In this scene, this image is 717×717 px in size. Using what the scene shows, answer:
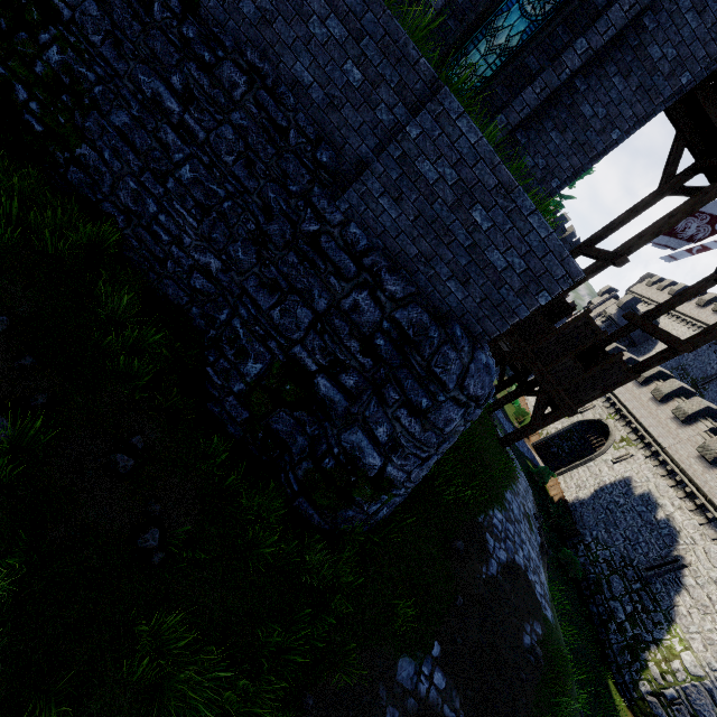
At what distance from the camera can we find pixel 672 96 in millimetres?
9250

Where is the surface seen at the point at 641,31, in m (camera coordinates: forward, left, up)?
(7.68, -6.06, 7.00)

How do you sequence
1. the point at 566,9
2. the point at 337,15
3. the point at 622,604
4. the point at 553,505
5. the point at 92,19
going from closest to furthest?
the point at 337,15, the point at 92,19, the point at 566,9, the point at 622,604, the point at 553,505

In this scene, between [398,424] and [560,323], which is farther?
[560,323]

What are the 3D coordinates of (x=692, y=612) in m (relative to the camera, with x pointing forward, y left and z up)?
(17.34, -16.18, -12.28)

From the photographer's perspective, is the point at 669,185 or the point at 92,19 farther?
the point at 669,185

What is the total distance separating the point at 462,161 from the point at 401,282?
1.97 m

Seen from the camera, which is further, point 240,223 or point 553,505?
point 553,505

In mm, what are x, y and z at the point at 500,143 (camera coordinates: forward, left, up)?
(8977, -3549, 5372)

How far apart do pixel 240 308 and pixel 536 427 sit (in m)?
11.9

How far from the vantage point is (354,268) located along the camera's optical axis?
602 centimetres

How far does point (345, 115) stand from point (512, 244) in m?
3.25

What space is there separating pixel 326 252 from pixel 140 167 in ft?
11.4

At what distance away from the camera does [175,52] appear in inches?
220

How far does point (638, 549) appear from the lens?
21.2 m

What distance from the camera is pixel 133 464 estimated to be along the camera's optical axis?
17.4ft

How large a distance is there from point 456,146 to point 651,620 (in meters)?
24.8

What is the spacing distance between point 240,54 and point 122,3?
195cm

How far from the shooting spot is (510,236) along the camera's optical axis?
5.53 m

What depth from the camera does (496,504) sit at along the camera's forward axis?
10359 mm

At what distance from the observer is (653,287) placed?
2046 inches

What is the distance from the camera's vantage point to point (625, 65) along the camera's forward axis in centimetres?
793

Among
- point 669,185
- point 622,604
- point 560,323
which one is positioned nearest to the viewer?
point 669,185
